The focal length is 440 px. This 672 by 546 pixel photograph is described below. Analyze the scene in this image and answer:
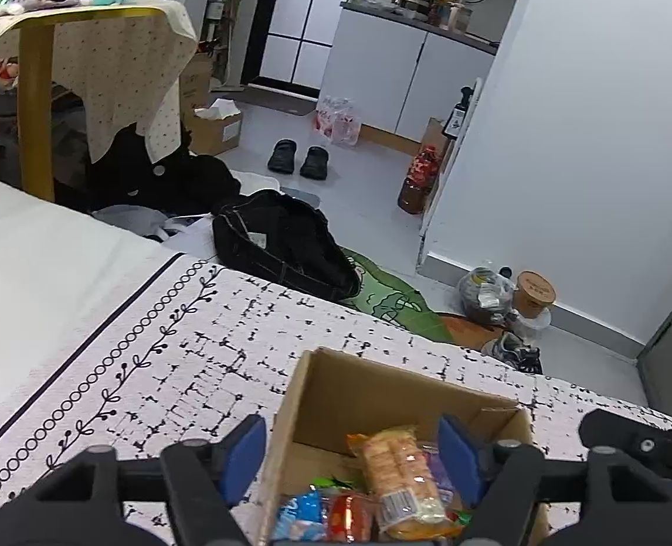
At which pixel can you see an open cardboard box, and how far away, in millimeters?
[333, 390], 277 millimeters

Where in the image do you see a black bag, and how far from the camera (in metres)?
(281, 244), 1.039 metres

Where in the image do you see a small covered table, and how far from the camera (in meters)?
(46, 45), 0.607 meters

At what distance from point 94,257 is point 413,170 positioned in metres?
1.438

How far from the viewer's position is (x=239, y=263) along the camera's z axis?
97.0cm

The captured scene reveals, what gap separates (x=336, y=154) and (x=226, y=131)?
23.09 inches

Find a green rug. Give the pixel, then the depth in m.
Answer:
(392, 296), 1.288 m

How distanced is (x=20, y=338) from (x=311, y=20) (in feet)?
9.574

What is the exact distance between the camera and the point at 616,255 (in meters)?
1.220

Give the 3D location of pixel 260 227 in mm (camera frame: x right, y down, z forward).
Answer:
(-176, -107, 1003)

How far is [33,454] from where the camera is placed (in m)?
0.239

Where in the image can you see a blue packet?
[302,507]

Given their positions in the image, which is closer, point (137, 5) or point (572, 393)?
point (572, 393)

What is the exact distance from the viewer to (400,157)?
2.303 m

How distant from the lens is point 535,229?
4.191ft

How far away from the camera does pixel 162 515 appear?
0.237 meters

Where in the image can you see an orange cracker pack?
(401, 469)

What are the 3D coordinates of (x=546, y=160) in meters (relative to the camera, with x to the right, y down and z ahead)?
(0.615, -0.349, 1.159)

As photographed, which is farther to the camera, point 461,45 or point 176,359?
point 461,45

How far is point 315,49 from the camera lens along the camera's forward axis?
2.729 metres

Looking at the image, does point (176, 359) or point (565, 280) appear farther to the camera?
point (565, 280)

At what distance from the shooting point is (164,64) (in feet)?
2.497

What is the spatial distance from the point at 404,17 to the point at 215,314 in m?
2.225
